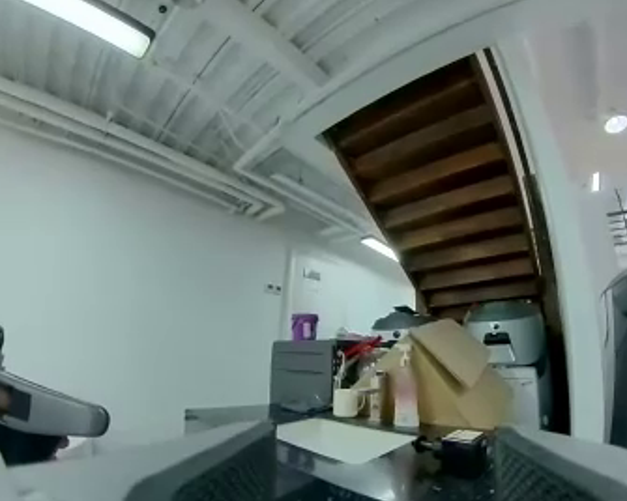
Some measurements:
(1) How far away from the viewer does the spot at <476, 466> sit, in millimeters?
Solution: Looks like 337 millimeters.
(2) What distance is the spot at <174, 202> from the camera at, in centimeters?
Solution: Estimated at 275.0 centimeters.
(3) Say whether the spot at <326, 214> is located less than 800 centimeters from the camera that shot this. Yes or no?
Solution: Yes
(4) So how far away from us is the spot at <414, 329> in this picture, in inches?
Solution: It's about 31.9 inches away.
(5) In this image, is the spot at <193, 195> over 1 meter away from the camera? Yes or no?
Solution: Yes
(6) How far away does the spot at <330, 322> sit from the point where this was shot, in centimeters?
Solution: About 355.9 centimeters from the camera.
